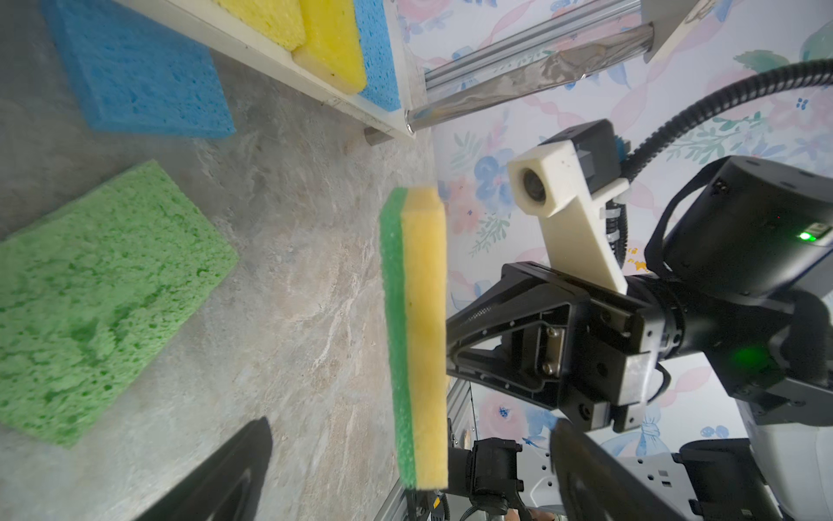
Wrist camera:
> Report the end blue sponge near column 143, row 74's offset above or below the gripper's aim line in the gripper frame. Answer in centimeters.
up 10.5
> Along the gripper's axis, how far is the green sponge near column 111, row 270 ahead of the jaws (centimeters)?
6.9
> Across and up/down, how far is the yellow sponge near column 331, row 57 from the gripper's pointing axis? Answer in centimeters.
left 5.4 and up 12.1
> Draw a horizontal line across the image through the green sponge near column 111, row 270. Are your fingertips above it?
no
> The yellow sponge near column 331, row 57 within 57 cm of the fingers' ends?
yes
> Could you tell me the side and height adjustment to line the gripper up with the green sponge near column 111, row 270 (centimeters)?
left 14.6 and up 2.2
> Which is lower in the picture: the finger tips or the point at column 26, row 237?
the finger tips
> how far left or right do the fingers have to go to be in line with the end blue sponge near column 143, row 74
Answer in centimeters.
left 14.9
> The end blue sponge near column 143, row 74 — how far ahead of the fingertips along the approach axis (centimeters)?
13.5
